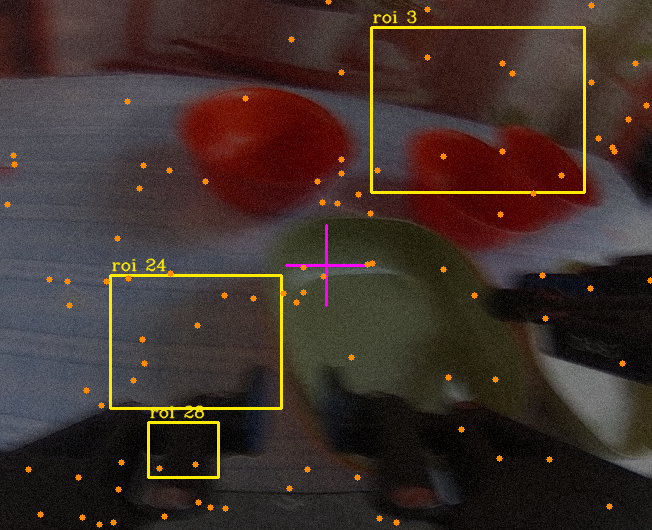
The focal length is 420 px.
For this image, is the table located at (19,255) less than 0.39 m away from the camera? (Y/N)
Y

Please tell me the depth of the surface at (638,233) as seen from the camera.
Its depth is about 0.445 m.

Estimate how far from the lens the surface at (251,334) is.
Depth: 0.234 m.

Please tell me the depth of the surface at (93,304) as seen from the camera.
It's roughly 0.218 m from the lens.

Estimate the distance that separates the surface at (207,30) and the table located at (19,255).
About 0.384 m.

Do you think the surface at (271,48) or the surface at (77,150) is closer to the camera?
Should be the surface at (77,150).

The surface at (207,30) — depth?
It's about 0.460 m away.

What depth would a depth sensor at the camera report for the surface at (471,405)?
About 0.094 m from the camera.

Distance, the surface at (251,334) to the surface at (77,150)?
The distance is about 0.220 m.

